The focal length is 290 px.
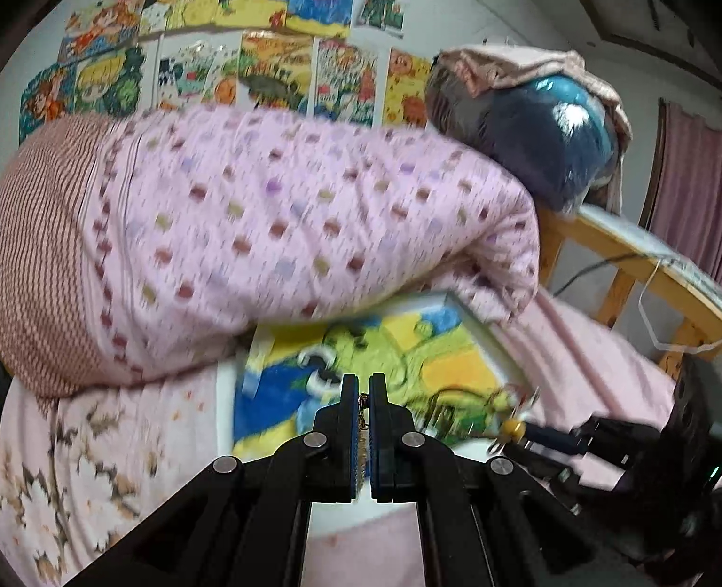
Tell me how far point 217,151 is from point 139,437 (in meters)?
0.353

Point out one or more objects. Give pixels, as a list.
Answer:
- wooden bed rail (639, 260)
- gold chain (363, 415)

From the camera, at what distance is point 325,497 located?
6.3 cm

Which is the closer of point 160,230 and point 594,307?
point 160,230

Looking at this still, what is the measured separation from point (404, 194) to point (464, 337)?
0.786ft

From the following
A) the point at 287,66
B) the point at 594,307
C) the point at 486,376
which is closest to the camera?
the point at 486,376

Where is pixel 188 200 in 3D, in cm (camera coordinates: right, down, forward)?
(-19.0, -10.5, 26.6)

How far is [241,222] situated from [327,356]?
0.206 meters

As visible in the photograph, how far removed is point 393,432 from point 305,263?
0.241 meters

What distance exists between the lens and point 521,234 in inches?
16.23

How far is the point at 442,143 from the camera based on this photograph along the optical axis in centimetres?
44.0

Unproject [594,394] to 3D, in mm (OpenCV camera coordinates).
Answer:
(375, 155, 327)

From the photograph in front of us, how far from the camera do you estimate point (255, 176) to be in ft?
0.986

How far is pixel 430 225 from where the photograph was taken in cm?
33.4

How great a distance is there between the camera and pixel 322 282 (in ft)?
1.020

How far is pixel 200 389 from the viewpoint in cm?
30.9

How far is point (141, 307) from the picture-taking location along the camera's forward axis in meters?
0.218

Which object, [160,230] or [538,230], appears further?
[538,230]
